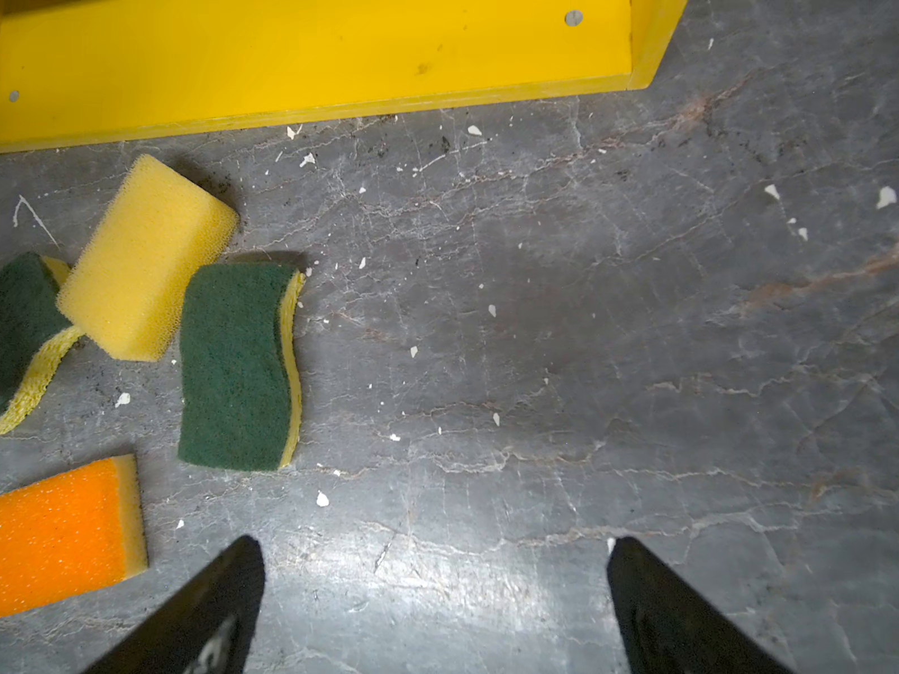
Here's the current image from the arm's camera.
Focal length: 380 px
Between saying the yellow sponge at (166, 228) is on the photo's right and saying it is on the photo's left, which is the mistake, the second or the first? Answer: the first
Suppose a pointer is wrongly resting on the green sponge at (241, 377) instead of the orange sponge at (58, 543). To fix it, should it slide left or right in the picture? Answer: left
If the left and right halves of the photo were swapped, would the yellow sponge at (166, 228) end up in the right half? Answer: yes
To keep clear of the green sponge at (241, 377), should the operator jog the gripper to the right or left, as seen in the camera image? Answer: right
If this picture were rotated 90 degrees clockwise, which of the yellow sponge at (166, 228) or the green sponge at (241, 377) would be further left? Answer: the green sponge
